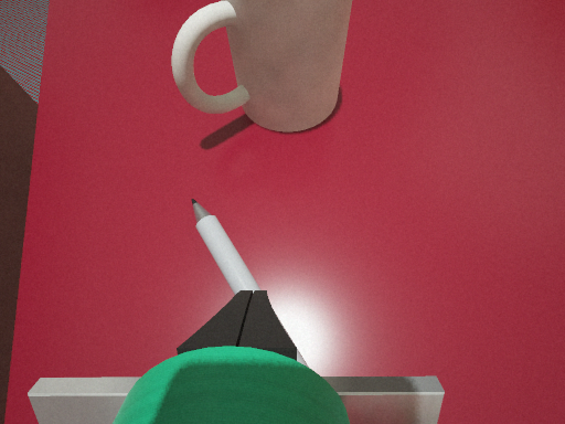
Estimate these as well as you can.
[INFO] the mug at (270, 59) depth estimate (inches): 6.2
[INFO] farther from lens, the spot at pixel (94, 81) or the spot at pixel (403, 283): spot at pixel (94, 81)
[INFO] closest to lens, the spot at pixel (193, 286) or the spot at pixel (83, 183): spot at pixel (193, 286)
[INFO] the spot at pixel (66, 99) or the spot at pixel (426, 343) farther away: spot at pixel (66, 99)
[INFO] the spot at pixel (403, 283) ↔ the mug at (270, 59) distance (inches): 5.1
[INFO] est. distance the spot at pixel (66, 99) to the spot at pixel (426, 343) (inches): 10.6
[INFO] viewer distance to the spot at pixel (105, 148) (inches): 8.0
